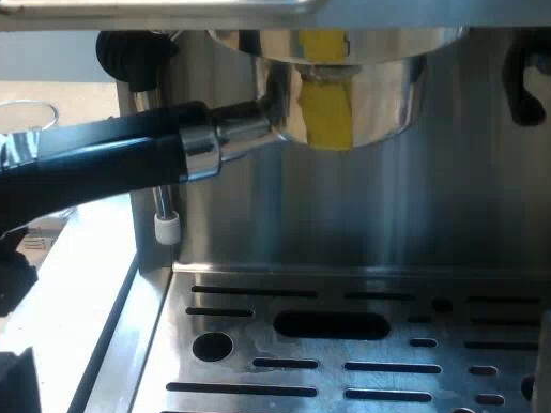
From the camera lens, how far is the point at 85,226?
0.392 meters

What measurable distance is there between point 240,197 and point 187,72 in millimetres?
68

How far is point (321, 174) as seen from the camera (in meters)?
0.316

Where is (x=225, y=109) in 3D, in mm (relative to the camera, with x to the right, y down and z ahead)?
(-18, -35, 240)

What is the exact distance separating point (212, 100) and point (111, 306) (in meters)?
0.121

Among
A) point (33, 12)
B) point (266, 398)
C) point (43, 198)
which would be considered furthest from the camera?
point (266, 398)

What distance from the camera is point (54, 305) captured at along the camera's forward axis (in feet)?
1.108

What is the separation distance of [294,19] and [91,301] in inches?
8.81

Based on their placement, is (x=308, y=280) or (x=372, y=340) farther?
(x=308, y=280)

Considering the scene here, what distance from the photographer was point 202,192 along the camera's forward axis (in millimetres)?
327

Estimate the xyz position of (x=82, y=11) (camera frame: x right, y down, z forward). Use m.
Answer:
(-0.048, -0.049, 0.167)

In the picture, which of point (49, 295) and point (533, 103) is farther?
point (49, 295)

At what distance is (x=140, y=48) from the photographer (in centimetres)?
27.7

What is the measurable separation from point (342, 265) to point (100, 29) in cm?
20.9

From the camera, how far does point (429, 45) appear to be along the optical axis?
0.631 ft

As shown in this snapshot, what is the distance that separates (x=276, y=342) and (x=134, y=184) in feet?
0.393

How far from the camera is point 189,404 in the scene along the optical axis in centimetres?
27.6

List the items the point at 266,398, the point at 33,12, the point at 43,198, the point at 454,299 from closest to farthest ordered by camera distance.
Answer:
the point at 33,12 → the point at 43,198 → the point at 266,398 → the point at 454,299

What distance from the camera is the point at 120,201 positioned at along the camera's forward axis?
41.4 centimetres

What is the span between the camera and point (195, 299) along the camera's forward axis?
0.333m

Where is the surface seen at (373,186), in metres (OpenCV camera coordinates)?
(0.048, -0.010, 0.318)

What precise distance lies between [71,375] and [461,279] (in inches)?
7.77

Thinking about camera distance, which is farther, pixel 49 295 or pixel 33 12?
pixel 49 295
